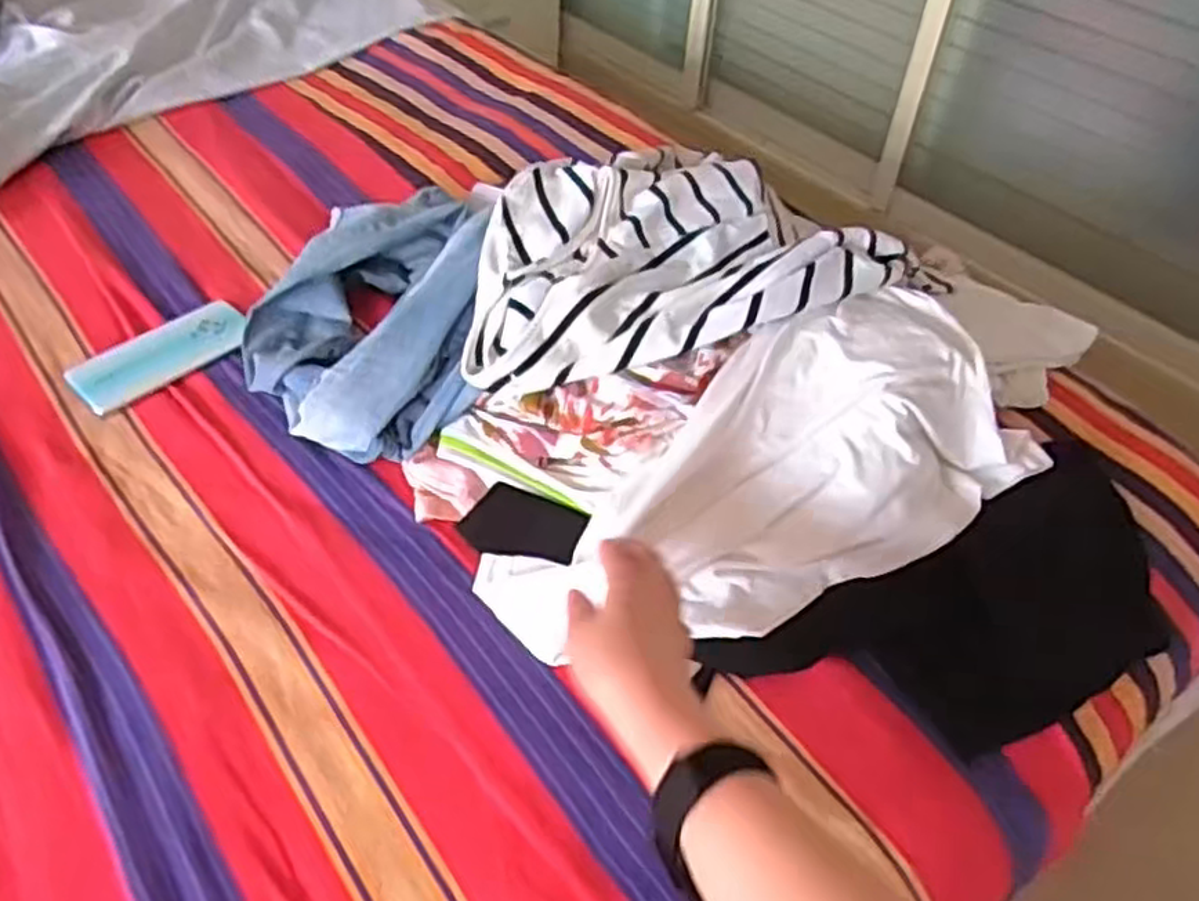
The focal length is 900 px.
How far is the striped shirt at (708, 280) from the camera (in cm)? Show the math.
Edges: (461, 367), (914, 258)
True size ≈ 40.1 cm
Size in the image = √((914 − 461)² + (367 − 258)²) = 466 px
Depth = focal length × true size ÷ size in the image = 900 × 40.1 ÷ 466 = 77.4 cm
